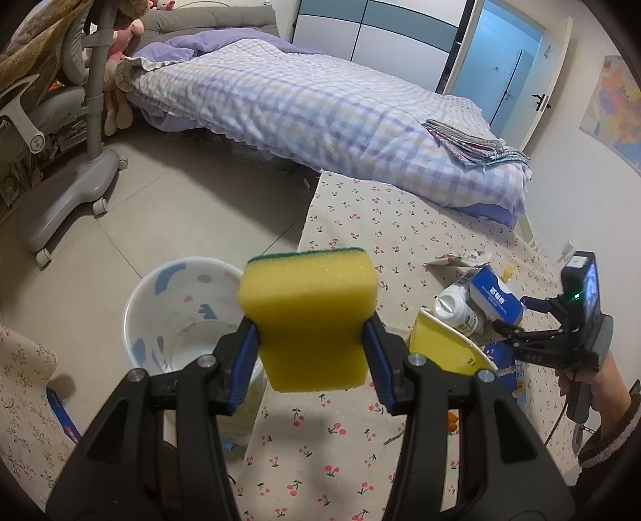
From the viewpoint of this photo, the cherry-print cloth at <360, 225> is 15.2 inches away.
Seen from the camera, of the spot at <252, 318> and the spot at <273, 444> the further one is the spot at <273, 444>.
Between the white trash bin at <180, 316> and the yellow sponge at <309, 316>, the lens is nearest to the yellow sponge.
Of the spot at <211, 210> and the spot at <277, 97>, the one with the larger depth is the spot at <211, 210>.
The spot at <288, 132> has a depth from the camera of 22.4 inches.
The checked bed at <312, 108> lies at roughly 21.1 inches from the camera.
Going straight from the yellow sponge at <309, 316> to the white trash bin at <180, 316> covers 13.6 inches.
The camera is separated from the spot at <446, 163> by 16.9 inches.
